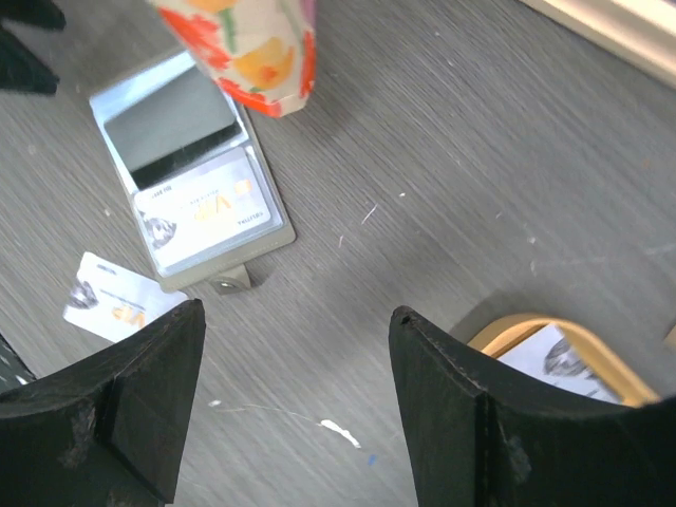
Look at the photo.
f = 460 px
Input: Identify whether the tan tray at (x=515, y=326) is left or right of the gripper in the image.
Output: right
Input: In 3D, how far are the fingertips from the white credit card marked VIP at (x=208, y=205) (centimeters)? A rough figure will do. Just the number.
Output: 18
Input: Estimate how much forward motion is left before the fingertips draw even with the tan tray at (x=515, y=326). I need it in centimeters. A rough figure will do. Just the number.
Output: 6
